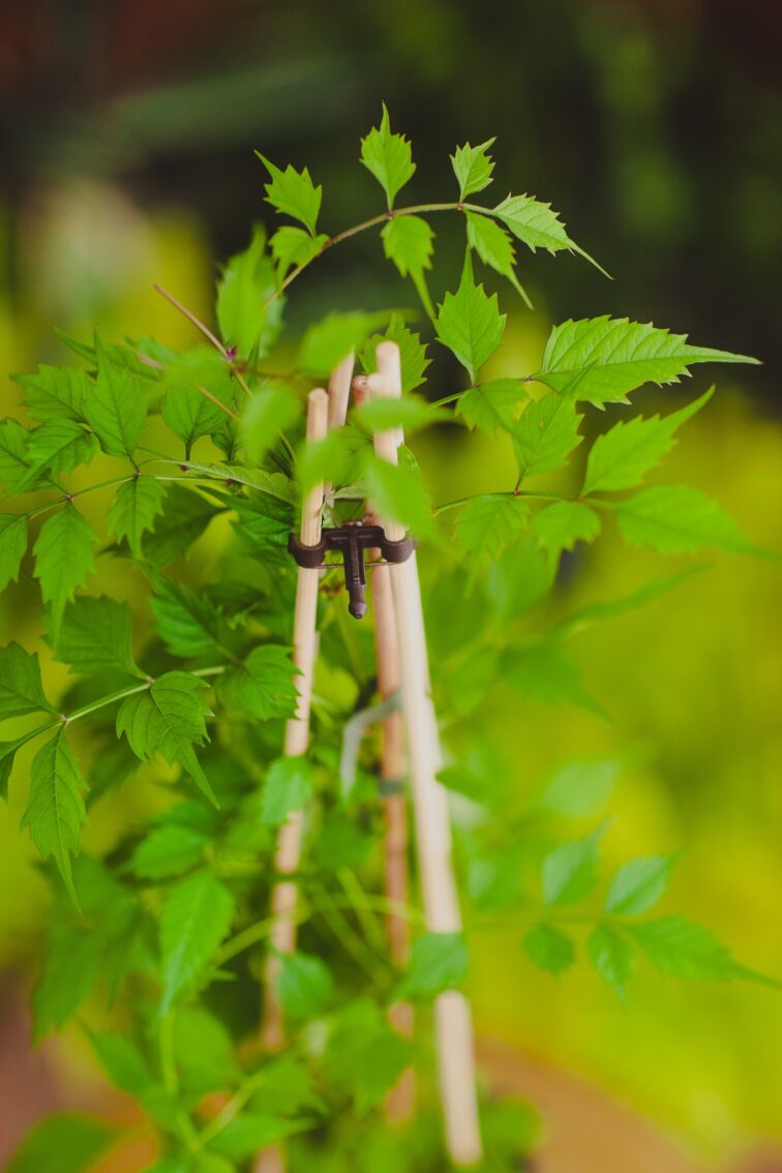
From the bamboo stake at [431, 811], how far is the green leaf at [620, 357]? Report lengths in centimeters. 20.3
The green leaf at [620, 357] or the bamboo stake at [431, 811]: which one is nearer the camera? green leaf
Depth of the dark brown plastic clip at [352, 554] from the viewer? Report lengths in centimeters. 41.8
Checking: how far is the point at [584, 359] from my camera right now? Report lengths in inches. 15.8
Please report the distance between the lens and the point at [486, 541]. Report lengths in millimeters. 414
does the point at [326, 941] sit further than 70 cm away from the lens no
